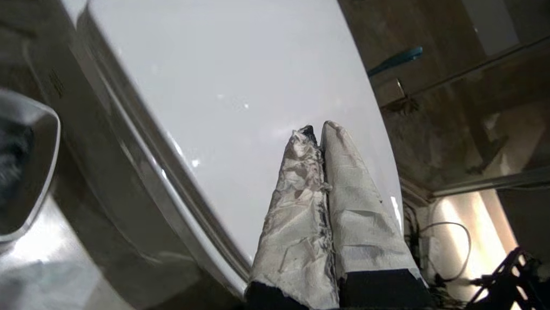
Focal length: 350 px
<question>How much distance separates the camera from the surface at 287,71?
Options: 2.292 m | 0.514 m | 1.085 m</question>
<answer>0.514 m</answer>
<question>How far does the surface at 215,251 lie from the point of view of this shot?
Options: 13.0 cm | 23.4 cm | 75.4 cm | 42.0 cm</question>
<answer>42.0 cm</answer>
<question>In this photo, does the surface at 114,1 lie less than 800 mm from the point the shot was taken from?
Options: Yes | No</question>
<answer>Yes</answer>
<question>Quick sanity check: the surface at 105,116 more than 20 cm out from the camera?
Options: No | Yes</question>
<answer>Yes</answer>
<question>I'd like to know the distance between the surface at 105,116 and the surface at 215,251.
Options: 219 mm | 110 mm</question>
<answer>219 mm</answer>
